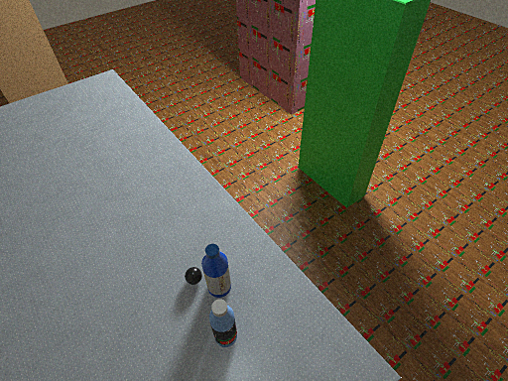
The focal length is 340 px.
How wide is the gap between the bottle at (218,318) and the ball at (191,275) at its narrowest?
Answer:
11.6cm
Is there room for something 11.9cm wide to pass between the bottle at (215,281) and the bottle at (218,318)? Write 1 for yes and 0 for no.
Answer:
0
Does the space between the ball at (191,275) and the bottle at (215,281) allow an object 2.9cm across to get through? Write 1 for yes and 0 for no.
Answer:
0
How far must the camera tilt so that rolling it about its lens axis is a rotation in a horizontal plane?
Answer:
42°
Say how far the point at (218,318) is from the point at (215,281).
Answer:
11.8cm
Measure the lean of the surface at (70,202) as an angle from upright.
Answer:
90°
